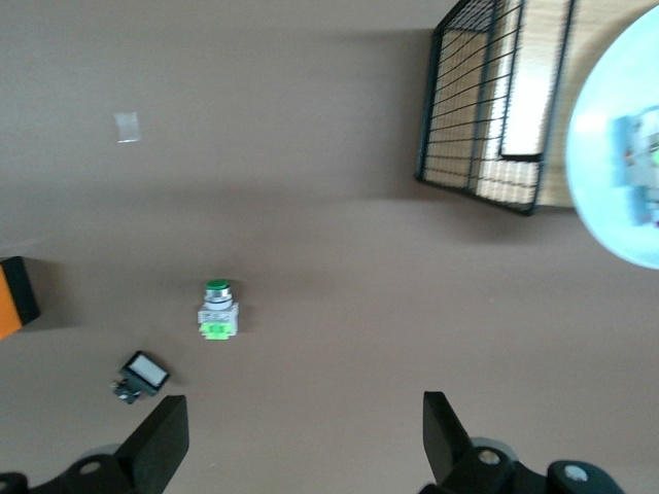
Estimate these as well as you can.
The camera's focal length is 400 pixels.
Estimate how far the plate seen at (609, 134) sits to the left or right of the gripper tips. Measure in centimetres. 21 centimetres to the right
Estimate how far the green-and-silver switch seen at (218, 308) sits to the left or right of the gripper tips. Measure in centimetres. 12 centimetres to the left
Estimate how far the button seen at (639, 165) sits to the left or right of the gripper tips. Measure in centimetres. 22 centimetres to the right
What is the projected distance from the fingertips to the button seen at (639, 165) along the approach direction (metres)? approx. 0.12 metres
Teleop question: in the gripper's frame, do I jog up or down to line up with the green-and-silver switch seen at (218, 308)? down
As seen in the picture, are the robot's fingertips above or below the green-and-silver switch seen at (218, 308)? below
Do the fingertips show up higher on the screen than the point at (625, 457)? yes
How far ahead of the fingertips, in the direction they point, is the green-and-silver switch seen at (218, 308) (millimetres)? approx. 282 millimetres
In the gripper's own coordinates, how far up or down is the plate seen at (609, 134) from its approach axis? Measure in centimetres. 13 centimetres up
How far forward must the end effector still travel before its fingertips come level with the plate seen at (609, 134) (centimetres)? approx. 13 centimetres
